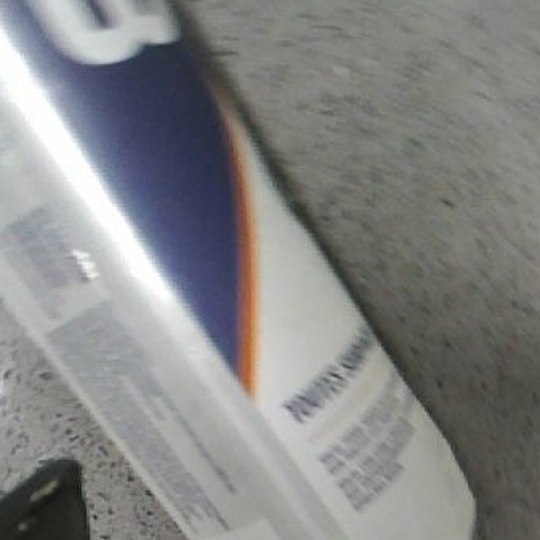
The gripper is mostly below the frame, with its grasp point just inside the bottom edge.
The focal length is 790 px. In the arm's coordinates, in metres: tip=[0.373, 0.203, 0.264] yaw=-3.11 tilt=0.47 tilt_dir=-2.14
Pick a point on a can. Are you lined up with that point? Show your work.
Can: at (29, 82)
Going straight down, the gripper lands at: (282, 442)
Offset right in the picture ≈ -0.054 m
Offset up in the picture ≈ 0.081 m
Picture right, in the arm's axes = (cos(yaw), sin(yaw)) = (cos(-3.11), sin(-3.11)) = (-1.000, -0.032)
Picture up, in the arm's axes = (-sin(yaw), cos(yaw)) = (0.032, -1.000)
Move = offset right * picture right + offset up * picture up = -0.054 * (-1.000, -0.032) + 0.081 * (0.032, -1.000) = (0.057, -0.079) m
Goal = tip + move = (0.373, 0.203) + (0.057, -0.079) = (0.430, 0.124) m
Distance to move = sqrt(0.057^2 + (-0.079)^2) = 0.097 m
Lined up (within 0.02 m)? 0.097 >= 0.02, so no
